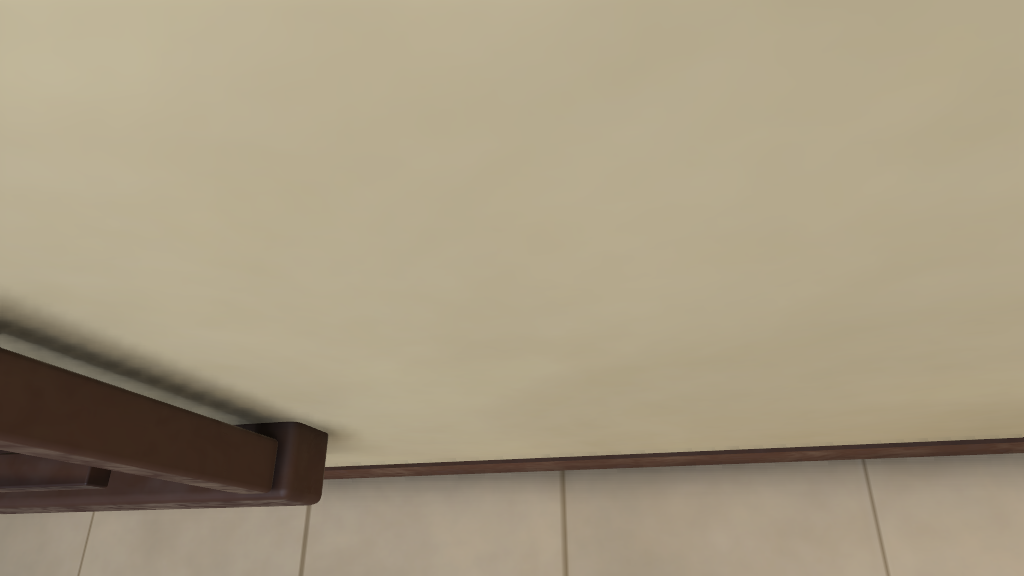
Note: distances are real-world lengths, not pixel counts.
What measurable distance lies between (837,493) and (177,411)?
0.744m

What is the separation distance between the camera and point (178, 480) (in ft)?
1.702

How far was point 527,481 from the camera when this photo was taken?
0.899 m

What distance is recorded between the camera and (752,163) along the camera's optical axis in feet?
0.778

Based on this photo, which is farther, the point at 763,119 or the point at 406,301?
the point at 406,301

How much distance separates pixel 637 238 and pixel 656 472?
64.7 cm

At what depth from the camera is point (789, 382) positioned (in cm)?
50.7

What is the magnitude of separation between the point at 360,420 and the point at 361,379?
0.146 meters

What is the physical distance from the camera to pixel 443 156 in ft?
0.764

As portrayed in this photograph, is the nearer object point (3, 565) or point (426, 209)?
point (426, 209)

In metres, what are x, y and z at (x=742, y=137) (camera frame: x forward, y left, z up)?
(0.223, -0.079, 0.052)

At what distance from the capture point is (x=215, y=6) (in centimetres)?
17.1

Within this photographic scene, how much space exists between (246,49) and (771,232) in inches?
8.60

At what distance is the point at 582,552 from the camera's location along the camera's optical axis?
84.6cm

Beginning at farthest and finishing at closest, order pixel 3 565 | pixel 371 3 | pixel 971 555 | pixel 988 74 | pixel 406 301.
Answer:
pixel 3 565 > pixel 971 555 > pixel 406 301 > pixel 988 74 > pixel 371 3

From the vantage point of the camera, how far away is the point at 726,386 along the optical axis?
1.696ft

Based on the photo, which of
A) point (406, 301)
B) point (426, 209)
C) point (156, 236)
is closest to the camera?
point (426, 209)

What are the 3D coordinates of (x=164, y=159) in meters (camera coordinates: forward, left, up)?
(0.234, 0.125, 0.046)

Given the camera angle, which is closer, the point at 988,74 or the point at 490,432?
the point at 988,74

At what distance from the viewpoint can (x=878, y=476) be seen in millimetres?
801

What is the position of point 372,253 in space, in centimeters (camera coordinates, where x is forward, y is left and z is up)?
(30.2, 6.5, 1.6)

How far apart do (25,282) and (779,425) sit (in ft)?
2.047

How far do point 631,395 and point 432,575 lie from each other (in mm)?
496
